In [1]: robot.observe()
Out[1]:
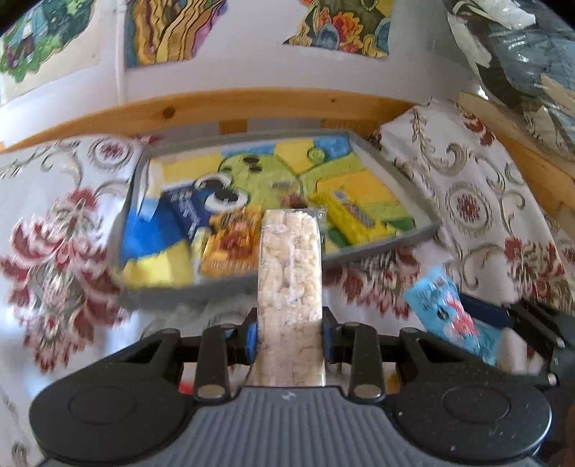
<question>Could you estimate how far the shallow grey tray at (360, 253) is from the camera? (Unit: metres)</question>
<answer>About 0.263 meters.</answer>
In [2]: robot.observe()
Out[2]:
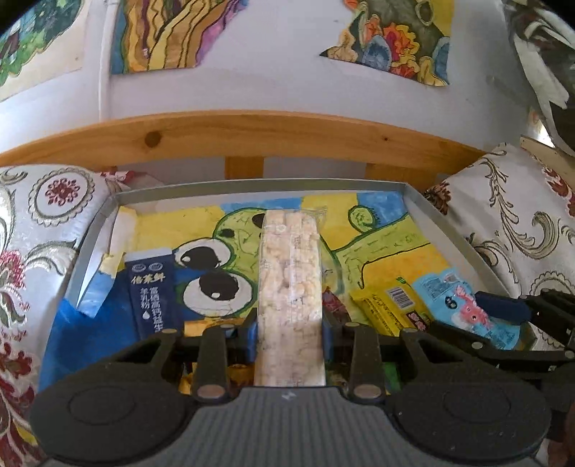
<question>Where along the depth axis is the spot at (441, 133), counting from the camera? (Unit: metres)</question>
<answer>About 0.395 meters.</answer>
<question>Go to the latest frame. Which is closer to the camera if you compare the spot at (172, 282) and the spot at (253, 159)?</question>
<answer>The spot at (172, 282).</answer>
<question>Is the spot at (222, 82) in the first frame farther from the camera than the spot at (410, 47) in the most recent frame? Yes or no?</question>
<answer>Yes.</answer>
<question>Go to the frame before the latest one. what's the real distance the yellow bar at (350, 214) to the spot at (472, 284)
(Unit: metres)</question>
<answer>About 0.189 meters.</answer>
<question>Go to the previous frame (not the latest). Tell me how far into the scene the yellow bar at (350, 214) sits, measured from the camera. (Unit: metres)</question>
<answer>About 0.311 meters.</answer>
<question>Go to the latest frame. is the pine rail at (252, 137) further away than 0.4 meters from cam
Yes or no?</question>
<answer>No.</answer>
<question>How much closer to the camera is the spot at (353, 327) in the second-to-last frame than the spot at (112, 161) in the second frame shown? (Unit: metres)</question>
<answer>0.146 meters.</answer>
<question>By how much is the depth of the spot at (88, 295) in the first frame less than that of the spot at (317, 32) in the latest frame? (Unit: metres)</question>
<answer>0.076 meters.</answer>
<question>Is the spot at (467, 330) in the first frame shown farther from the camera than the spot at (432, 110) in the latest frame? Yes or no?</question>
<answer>No.</answer>
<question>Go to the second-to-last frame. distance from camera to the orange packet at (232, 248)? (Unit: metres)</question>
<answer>About 0.263 meters.</answer>
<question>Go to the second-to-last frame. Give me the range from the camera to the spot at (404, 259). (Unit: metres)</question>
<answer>About 0.289 meters.</answer>
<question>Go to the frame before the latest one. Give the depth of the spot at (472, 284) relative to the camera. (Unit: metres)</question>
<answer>About 0.287 meters.</answer>
